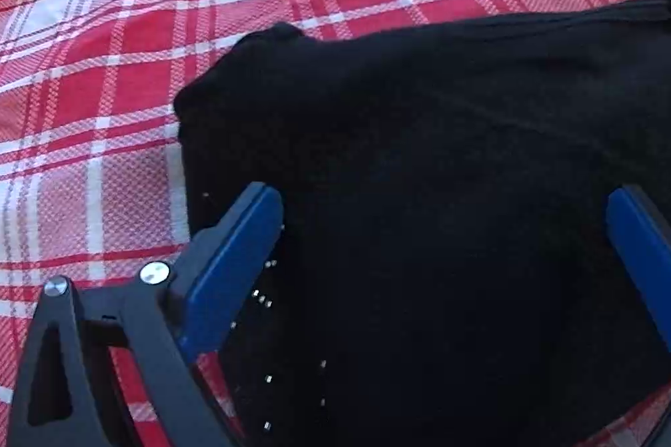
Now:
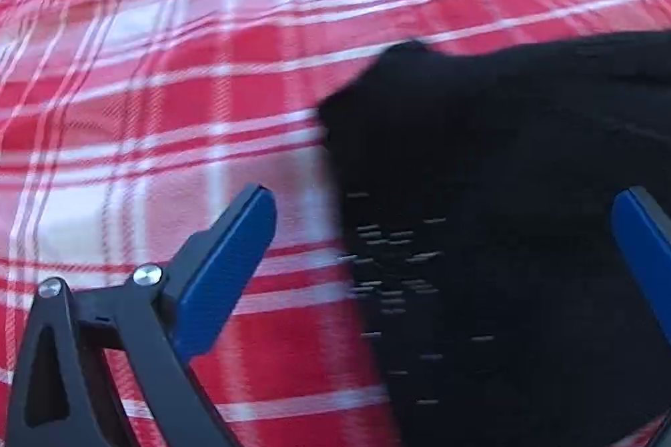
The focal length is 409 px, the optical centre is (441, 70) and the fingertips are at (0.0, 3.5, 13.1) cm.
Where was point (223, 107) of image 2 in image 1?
[109, 100]
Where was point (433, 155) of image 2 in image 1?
[289, 153]
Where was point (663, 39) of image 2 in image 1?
[582, 19]
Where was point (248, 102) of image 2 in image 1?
[133, 93]
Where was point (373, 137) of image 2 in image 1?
[230, 132]
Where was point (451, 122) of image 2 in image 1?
[309, 116]
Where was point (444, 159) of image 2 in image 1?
[300, 158]
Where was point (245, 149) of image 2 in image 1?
[123, 144]
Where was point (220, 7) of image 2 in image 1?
out of view
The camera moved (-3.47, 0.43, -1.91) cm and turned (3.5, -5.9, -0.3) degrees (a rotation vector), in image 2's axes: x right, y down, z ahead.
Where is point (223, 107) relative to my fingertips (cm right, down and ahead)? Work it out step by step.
In image 1: (109, 100)
Lens distortion: too large to triangulate
Depth ≈ 17.9 cm
Right of the camera ≈ -10.6 cm
Down from the camera ≈ 1.8 cm
From the fingertips = (right, down, depth) - fingertips = (-10.6, 1.8, 17.9) - (0.0, 3.5, 13.1) = (-10.6, -1.7, 4.8) cm
Between the fingers? no
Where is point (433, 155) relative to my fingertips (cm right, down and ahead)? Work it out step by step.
In image 1: (289, 153)
Lens distortion: too large to triangulate
Depth ≈ 15.0 cm
Right of the camera = (x - centre x) * depth / focal length = (433 - 441) * 15.0 / 409 = -0.3 cm
Down from the camera = (y - centre y) * depth / focal length = (155 - 70) * 15.0 / 409 = 3.1 cm
From the fingertips = (right, down, depth) - fingertips = (-0.3, 3.1, 15.0) - (0.0, 3.5, 13.1) = (-0.3, -0.4, 1.9) cm
Between the fingers? no
